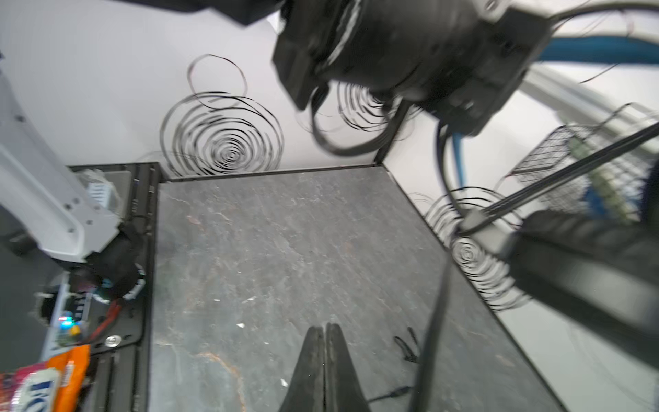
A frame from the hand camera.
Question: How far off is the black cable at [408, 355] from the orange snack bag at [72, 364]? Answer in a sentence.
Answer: It comes to 538 millimeters.

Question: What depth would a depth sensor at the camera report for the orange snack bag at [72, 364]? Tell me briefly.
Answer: About 312 millimeters.

